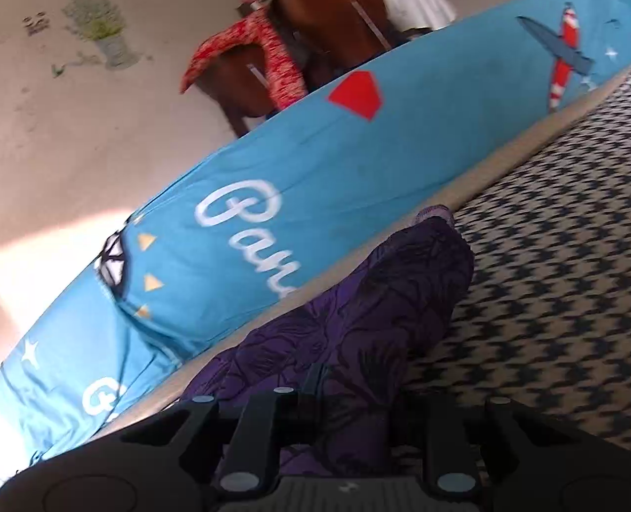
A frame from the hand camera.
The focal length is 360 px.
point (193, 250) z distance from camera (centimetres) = 37.2
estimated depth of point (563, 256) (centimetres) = 22.6
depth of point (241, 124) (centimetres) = 137.7
